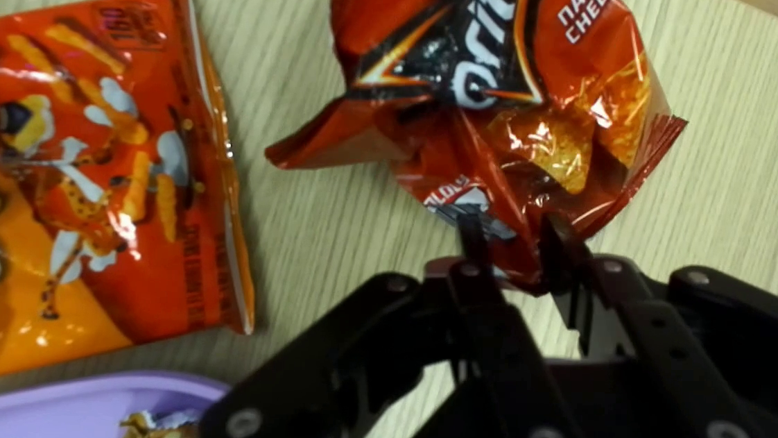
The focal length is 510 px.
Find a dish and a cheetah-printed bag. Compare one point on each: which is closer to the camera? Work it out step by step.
Dish: pixel (55, 409), depth ≈ 17.0 cm
Cheetah-printed bag: pixel (111, 177), depth ≈ 14.6 cm
Compare the depths: 14.6 < 17.0
Answer: cheetah-printed bag
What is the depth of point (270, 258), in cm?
18.6
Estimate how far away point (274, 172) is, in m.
0.185
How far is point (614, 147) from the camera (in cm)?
15.4
